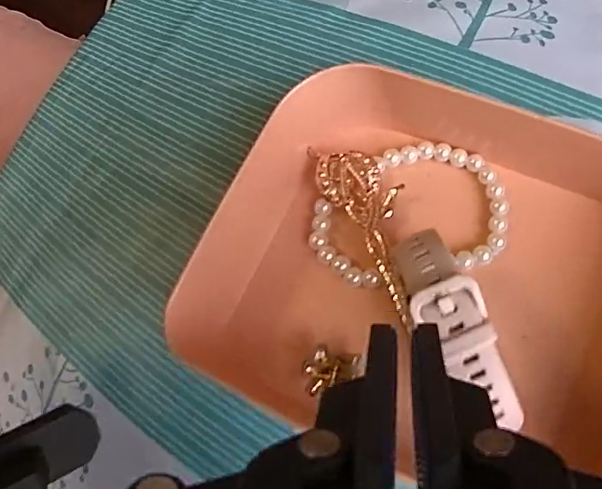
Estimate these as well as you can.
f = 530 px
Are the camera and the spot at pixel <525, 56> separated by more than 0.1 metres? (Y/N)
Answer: Y
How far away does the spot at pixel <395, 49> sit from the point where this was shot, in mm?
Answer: 245 millimetres
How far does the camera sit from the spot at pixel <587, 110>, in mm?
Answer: 205 millimetres
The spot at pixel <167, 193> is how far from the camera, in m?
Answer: 0.257 metres
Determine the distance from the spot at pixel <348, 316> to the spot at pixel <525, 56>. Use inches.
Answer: 5.8 inches
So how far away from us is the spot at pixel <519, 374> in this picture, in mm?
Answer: 180 millimetres
